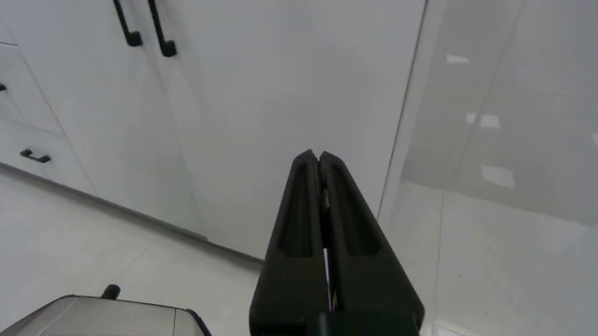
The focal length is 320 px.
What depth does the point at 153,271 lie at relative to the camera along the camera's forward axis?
0.86 meters

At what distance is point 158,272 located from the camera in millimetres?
856

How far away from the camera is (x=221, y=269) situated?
35.61 inches

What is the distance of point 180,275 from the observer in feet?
2.83

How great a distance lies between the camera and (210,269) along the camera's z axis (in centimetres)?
89.6

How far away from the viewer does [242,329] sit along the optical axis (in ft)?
2.48
